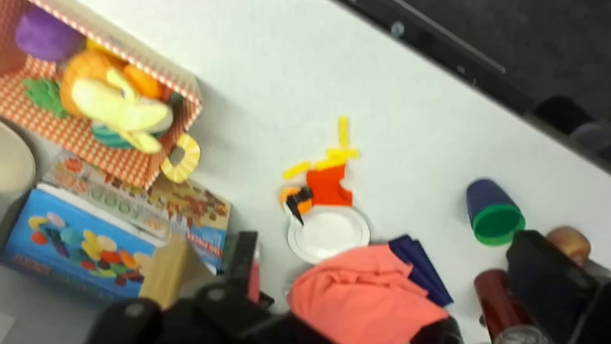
Question: Need to know the nearer one: pixel <332, 134> or pixel <344, 308>.
Answer: Pixel <332, 134>.

Question: whats closer to the camera pixel <531, 177> or pixel <537, 74>
Answer: Pixel <531, 177>.

Question: what is distance of pixel <529, 133> to the camera
Answer: 753mm.

Question: What distance is there between pixel <531, 177> and pixel <143, 168>?
Answer: 637mm.

Question: Estimate the camera's range to pixel <218, 250>.
Answer: 730mm.

Question: Estimate how far from the lens pixel <143, 168> is.
Answer: 698mm.

